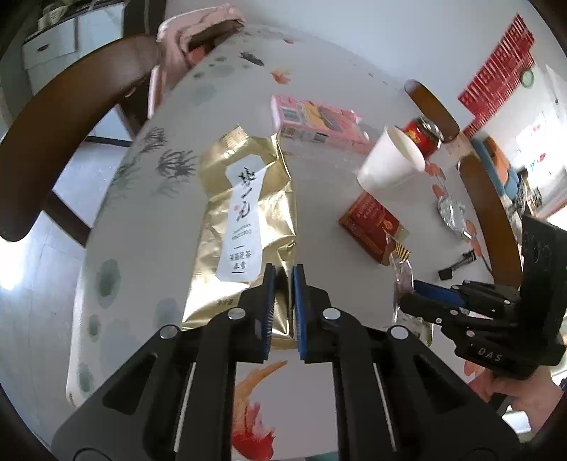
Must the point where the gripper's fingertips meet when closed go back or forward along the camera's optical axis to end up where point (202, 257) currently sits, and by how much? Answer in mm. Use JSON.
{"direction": "forward", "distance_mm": 45}

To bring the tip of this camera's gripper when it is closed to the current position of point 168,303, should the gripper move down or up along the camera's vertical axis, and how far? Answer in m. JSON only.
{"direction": "down", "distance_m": 0.032}

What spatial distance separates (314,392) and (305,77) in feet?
1.95

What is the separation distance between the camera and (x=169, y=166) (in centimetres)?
21.9

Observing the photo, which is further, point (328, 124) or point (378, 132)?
point (378, 132)

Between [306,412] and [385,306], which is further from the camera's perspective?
[385,306]

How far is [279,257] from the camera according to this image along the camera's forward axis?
13.0cm

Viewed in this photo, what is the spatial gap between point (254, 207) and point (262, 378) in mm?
149

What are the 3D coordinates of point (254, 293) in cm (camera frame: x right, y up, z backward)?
(-1.4, -3.0, -9.3)

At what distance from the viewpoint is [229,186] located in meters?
0.18

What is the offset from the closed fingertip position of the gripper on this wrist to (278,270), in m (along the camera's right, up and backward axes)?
(-0.004, 0.009, 0.004)

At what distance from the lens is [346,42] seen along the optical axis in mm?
761

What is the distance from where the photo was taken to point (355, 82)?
1.861 feet

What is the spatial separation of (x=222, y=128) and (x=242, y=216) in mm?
177

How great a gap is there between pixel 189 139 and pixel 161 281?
6.97 inches

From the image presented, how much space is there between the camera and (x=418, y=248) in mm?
312

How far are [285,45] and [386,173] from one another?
2.071 feet

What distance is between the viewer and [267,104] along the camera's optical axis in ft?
1.09

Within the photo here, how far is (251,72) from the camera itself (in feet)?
1.24

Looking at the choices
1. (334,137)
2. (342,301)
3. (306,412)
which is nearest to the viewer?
(306,412)

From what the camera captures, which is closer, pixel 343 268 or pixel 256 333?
pixel 256 333

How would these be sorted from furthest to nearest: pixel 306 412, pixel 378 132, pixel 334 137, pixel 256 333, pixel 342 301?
pixel 378 132, pixel 334 137, pixel 342 301, pixel 306 412, pixel 256 333

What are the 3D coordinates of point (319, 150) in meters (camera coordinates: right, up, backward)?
(0.050, 0.114, -0.316)

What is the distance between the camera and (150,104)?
392 millimetres

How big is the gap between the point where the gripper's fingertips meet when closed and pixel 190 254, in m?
0.11

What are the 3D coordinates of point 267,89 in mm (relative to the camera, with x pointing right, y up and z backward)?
(-37, 259, -358)
